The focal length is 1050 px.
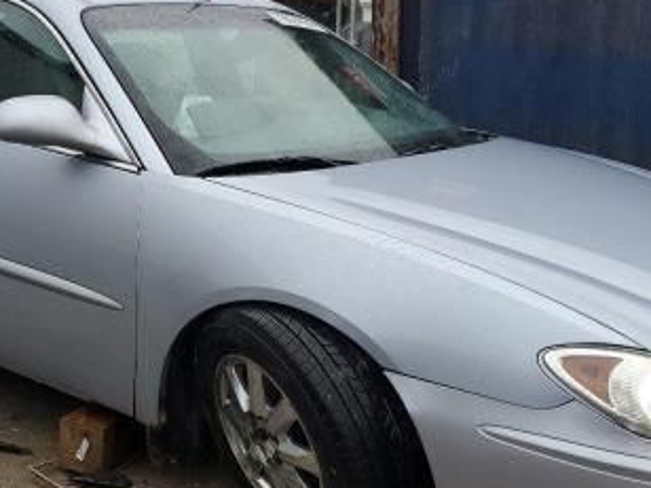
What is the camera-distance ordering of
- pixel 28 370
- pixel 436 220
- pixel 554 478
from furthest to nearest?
pixel 28 370 → pixel 436 220 → pixel 554 478

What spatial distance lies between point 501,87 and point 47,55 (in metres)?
3.96

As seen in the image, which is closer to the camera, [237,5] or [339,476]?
[339,476]

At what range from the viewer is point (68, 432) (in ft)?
10.3

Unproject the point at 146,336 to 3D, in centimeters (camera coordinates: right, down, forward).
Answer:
(-48, 25, 277)

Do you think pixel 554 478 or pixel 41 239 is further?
pixel 41 239

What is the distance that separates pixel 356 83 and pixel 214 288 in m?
1.24

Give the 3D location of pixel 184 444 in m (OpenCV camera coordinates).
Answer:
(-0.39, 0.56, 2.89)

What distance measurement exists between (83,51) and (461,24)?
400cm

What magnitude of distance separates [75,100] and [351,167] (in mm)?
829

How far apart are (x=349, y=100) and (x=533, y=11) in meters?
3.26

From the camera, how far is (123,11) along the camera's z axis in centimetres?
327

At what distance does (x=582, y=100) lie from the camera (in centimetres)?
626

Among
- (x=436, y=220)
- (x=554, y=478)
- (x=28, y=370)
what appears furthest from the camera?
(x=28, y=370)

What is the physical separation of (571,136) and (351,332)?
4.25m

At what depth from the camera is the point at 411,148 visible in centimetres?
329

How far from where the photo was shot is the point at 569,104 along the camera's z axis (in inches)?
248

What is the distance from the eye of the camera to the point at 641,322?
2.25 m

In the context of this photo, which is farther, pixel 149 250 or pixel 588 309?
pixel 149 250

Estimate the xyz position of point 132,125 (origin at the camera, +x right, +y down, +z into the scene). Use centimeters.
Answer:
(-54, -33, 287)

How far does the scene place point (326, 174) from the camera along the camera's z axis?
288cm

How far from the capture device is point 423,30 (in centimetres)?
678

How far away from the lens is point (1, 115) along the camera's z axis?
2809 mm
